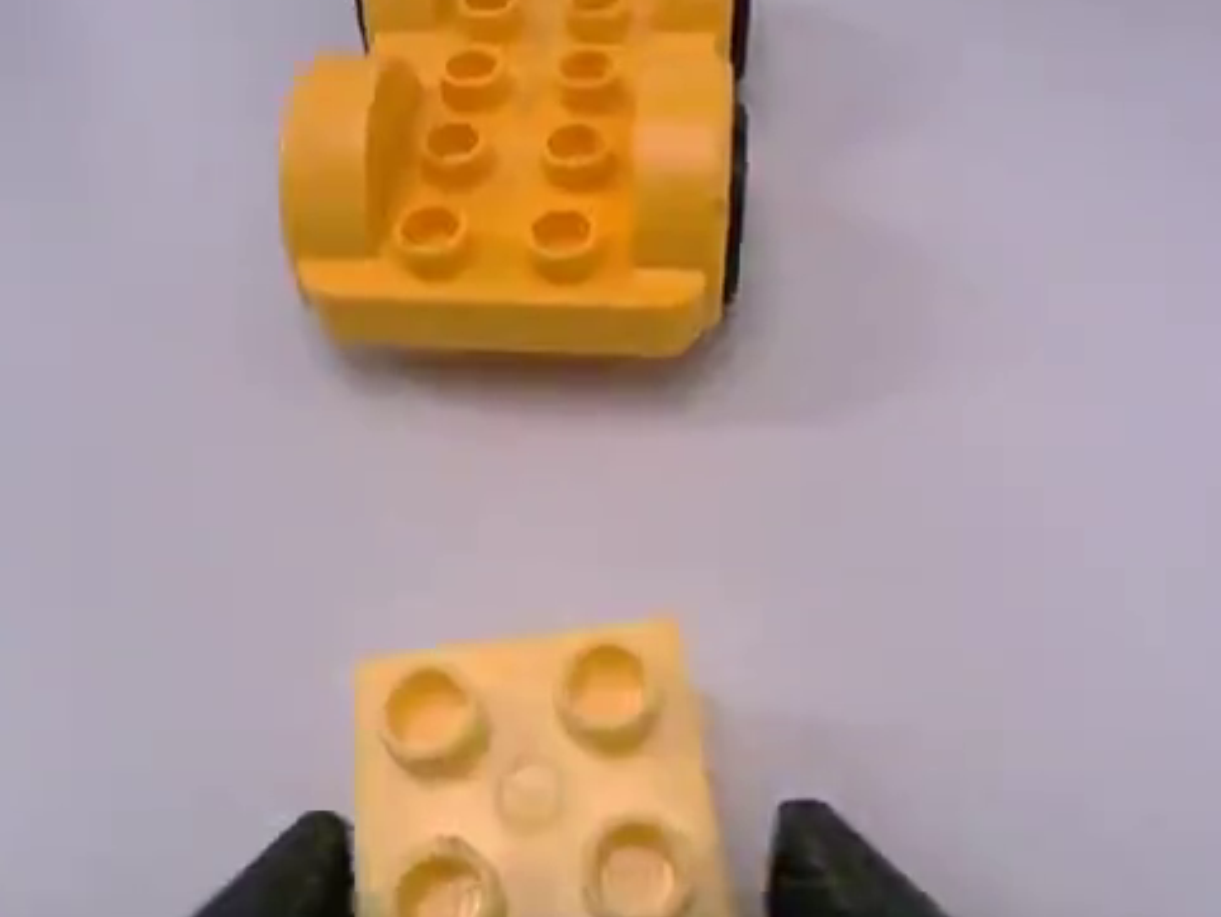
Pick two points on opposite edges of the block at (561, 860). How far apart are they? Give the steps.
Physical size: about 3.1 cm
Opposite edges: (356, 864), (723, 857)
Apparent size = sqrt((723 - 356)^2 + (864 - 857)^2) = 367 px
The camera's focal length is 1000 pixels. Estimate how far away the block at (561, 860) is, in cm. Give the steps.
Distance from the camera = focal length * physical size / apparent size = 1000 * 3.1 / 367 = 8.4 cm
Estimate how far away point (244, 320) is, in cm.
14.9
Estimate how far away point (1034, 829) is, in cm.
10.3
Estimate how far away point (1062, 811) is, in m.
0.104
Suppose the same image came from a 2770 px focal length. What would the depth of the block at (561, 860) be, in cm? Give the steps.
Distance from the camera = focal length * physical size / apparent size = 2770 * 3.1 / 367 = 23.4 cm
